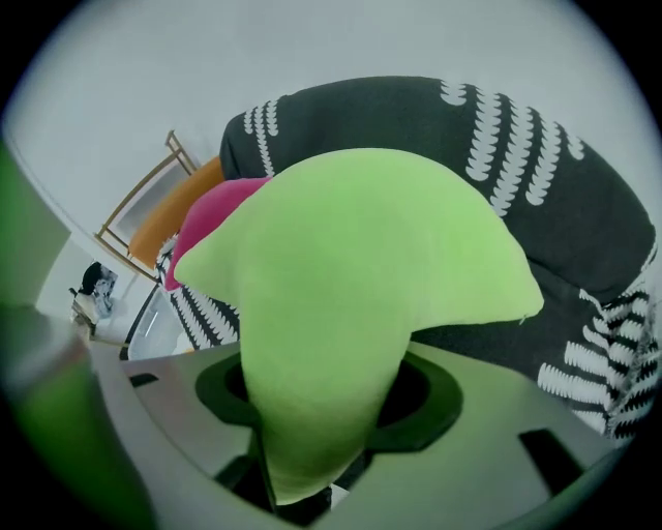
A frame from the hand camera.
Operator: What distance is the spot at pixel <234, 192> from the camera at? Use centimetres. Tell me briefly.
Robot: The z-distance from the camera to the spot at pixel <234, 192> is 27.6 cm.
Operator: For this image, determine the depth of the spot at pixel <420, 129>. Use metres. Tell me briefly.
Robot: Measured from the camera, the spot at pixel <420, 129> is 0.255 m away.
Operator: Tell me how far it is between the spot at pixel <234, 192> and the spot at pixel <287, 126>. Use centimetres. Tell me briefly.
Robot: The spot at pixel <234, 192> and the spot at pixel <287, 126> are 30.4 cm apart.
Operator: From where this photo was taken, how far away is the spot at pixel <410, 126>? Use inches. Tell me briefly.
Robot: From the lens, the spot at pixel <410, 126> is about 10.3 in away.
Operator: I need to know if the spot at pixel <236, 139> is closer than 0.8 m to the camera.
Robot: Yes
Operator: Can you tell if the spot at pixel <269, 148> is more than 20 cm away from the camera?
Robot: Yes
